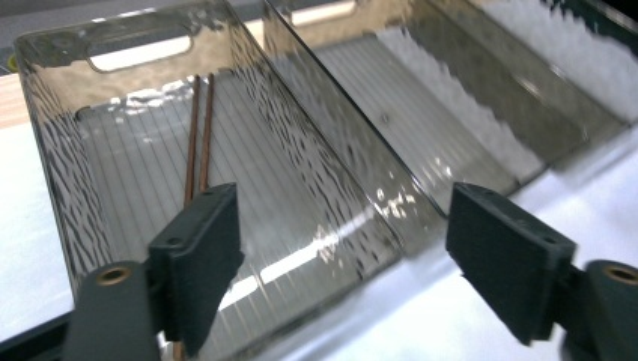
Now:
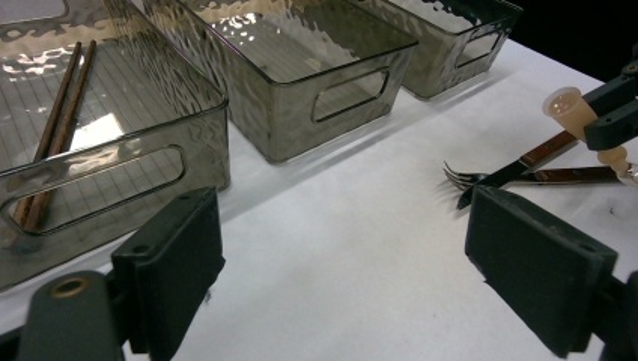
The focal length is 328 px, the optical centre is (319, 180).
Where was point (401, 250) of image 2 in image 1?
out of view
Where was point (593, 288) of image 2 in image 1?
on the gripper
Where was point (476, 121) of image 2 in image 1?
[616, 207]
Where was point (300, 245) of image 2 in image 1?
out of view
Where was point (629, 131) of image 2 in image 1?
moved
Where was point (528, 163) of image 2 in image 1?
out of view
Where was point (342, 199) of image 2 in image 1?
[475, 311]
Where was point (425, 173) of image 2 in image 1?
hidden
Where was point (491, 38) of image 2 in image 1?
out of view
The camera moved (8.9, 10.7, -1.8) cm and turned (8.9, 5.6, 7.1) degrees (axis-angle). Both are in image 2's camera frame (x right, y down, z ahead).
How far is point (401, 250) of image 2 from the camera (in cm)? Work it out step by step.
Match in image 1: out of view, so can't triangulate
Depth ≈ 22.9 cm
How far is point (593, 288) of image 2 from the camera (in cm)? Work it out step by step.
Match in image 1: it moves with the camera, so can't triangulate
Depth ≈ 6.4 cm
